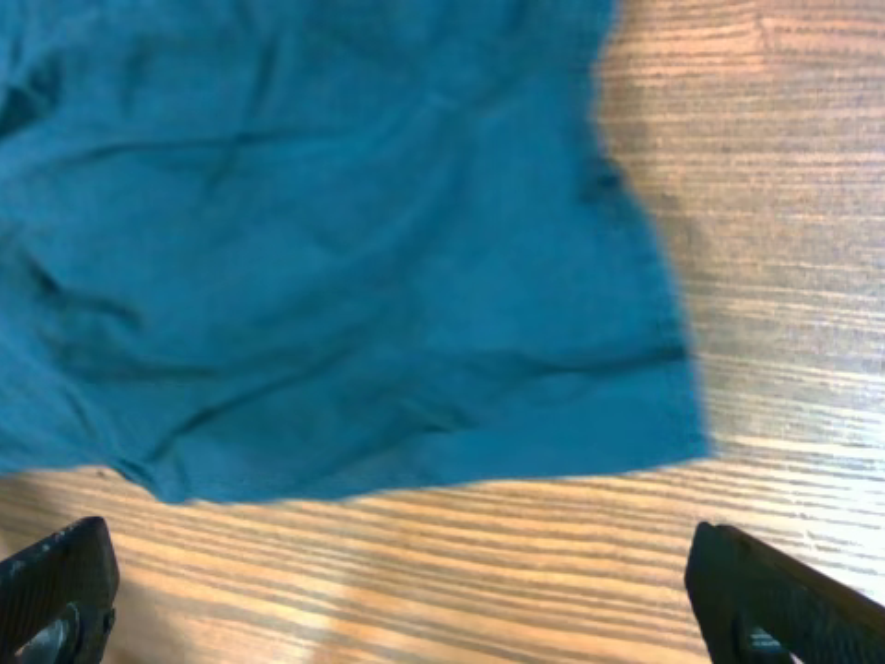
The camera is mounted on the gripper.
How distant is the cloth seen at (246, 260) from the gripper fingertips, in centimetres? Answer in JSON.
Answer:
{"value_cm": 18.0}
